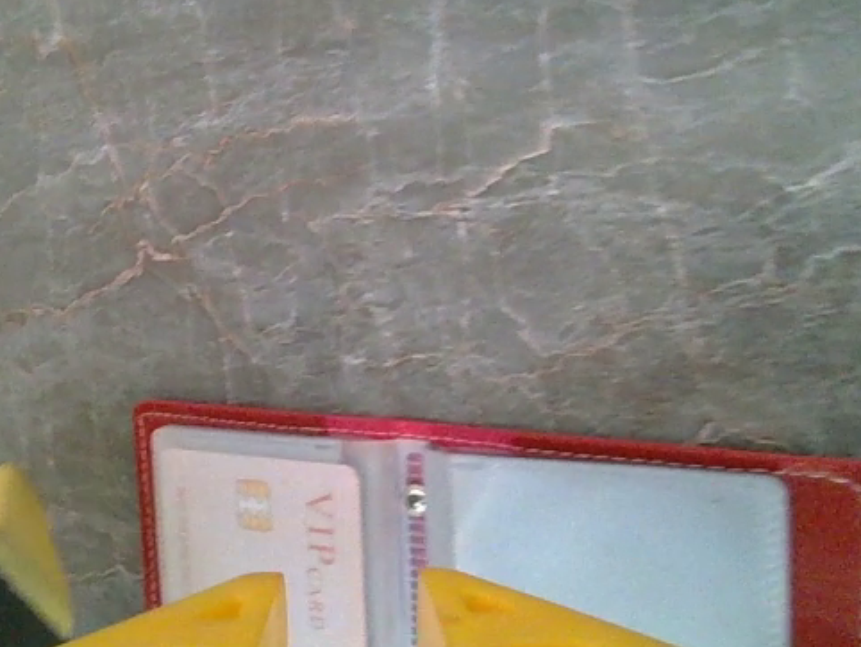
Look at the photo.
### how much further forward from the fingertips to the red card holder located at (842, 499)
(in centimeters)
1.7 centimeters

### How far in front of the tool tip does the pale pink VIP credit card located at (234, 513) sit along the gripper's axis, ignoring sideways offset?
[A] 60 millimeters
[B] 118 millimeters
A

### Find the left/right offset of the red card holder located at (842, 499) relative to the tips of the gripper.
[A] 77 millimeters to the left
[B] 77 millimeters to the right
B

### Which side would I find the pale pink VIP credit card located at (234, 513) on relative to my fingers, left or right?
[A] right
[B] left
B

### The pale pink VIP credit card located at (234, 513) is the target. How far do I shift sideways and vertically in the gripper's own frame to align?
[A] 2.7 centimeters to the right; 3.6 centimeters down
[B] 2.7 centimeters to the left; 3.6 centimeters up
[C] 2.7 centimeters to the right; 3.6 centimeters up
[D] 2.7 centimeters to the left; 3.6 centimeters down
D

